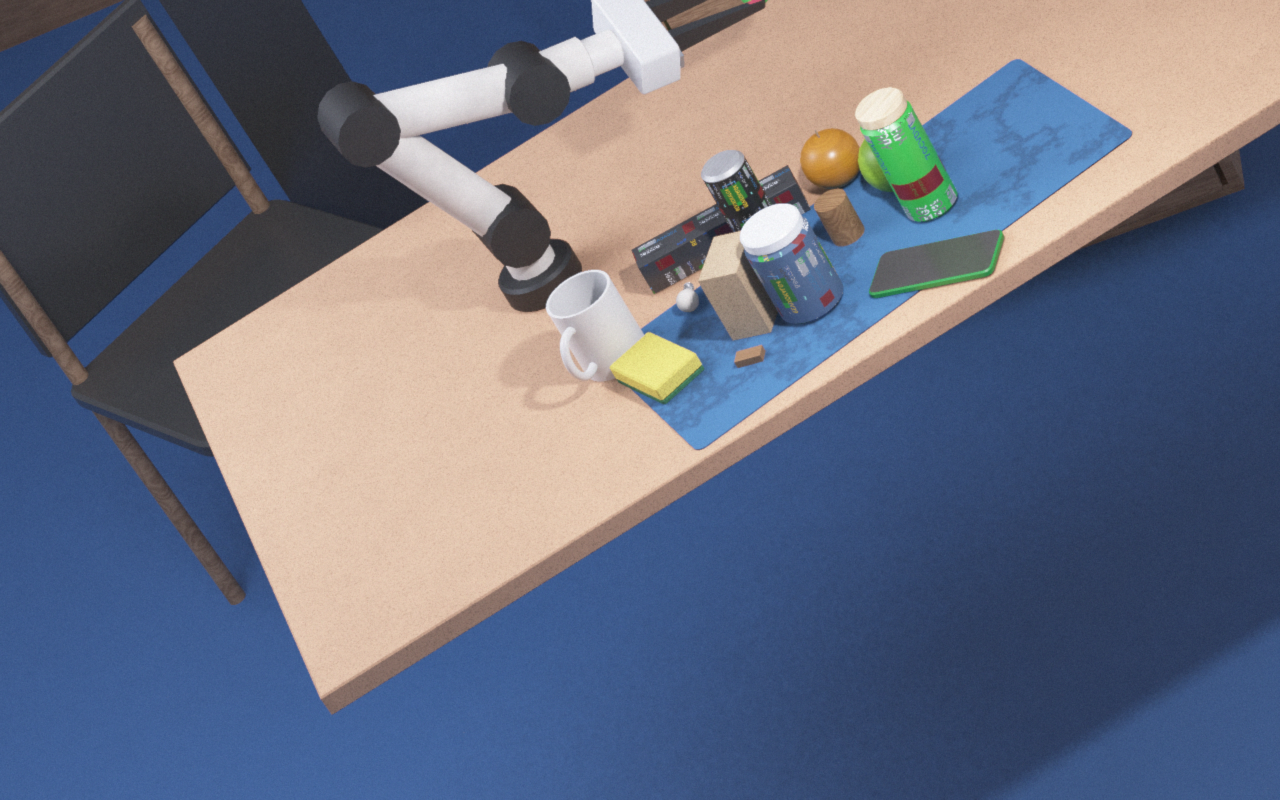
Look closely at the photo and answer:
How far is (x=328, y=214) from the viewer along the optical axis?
19.105 feet

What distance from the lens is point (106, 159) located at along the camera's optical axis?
5751 mm

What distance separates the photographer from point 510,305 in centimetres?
465.7

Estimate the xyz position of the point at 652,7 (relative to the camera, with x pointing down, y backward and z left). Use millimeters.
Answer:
(-448, -4572, -14)

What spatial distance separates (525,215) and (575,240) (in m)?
0.15

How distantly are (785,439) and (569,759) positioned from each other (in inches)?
24.17

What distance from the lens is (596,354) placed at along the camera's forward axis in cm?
443.0

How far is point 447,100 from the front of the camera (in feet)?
14.70

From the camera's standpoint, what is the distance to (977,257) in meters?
4.29

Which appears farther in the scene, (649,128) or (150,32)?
(150,32)

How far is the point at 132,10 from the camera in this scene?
572.8 centimetres

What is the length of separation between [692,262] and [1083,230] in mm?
488

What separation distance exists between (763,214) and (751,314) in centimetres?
11.2

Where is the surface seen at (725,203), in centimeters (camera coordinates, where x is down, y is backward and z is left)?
(-21.7, -442.5, -9.4)

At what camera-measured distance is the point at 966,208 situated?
4.38 meters

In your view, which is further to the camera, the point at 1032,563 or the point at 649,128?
the point at 1032,563

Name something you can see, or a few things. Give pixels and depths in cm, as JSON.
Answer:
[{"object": "jar", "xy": [791, 264], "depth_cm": 430.3}]
